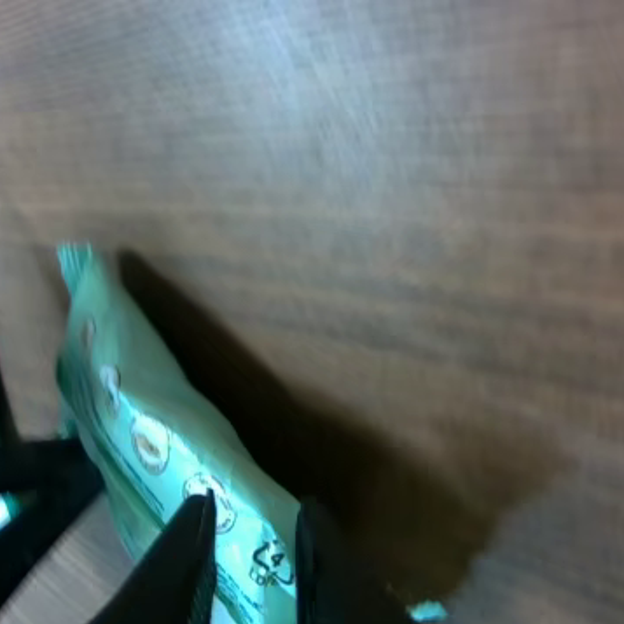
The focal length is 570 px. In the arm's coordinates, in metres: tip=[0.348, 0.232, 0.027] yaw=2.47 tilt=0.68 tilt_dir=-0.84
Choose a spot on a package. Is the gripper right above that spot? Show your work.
Package: pixel (165, 448)
Spot straight below the gripper: (366, 428)
Error right in the image ≈ -0.036 m
Error up in the image ≈ -0.006 m
Image right, in the arm's axes = (cos(yaw), sin(yaw)) = (cos(2.47), sin(2.47)) = (-0.783, 0.622)
Image up, in the arm's axes = (-sin(yaw), cos(yaw)) = (-0.622, -0.783)
Move = error right · image right + error up · image up = -0.036 · (-0.783, 0.622) + (-0.006) · (-0.622, -0.783) = (0.032, -0.018) m
New position = tip + move = (0.348, 0.232) + (0.032, -0.018) = (0.380, 0.214) m
Distance to move = √(0.032² + (-0.018)²) = 0.037 m
Lined up (within 0.02 m)? 0.037 ≥ 0.02, so no
